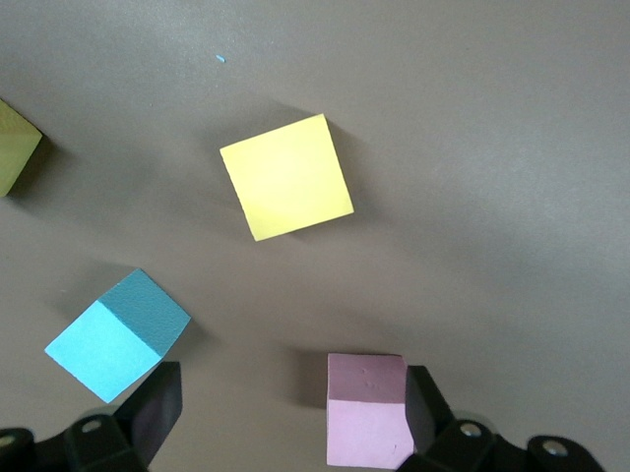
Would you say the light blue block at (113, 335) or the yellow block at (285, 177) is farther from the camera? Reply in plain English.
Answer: The light blue block is the farther one.
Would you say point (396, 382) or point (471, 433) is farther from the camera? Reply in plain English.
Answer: Point (396, 382) is the farther one.
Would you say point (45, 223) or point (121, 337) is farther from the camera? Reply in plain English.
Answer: Point (45, 223) is the farther one.
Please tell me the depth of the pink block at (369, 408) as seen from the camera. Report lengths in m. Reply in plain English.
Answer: 0.269 m or so.
